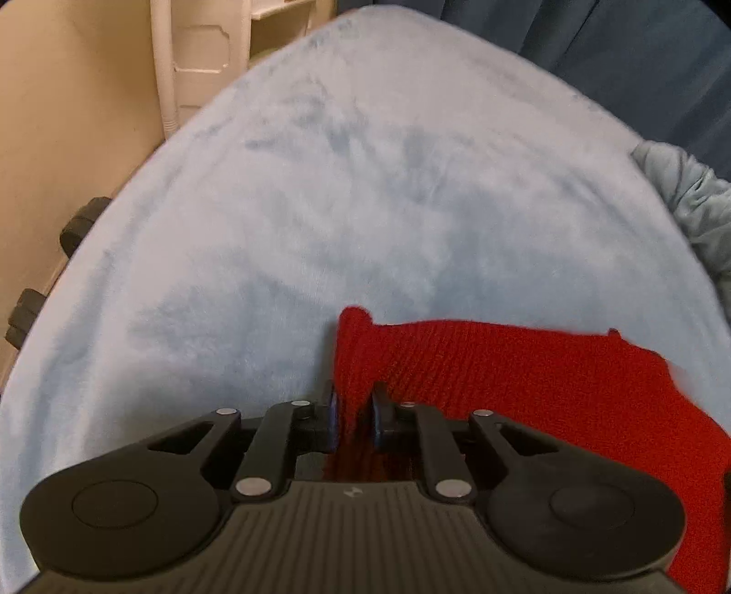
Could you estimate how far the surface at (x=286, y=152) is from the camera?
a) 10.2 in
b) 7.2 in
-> a
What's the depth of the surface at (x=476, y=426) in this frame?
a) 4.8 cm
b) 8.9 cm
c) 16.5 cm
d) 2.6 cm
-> b
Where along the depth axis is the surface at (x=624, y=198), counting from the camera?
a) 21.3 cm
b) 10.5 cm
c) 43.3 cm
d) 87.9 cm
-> c
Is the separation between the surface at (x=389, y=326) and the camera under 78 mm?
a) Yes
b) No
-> b
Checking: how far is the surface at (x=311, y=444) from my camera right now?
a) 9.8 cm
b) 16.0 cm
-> a
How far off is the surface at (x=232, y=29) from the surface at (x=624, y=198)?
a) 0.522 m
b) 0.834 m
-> b
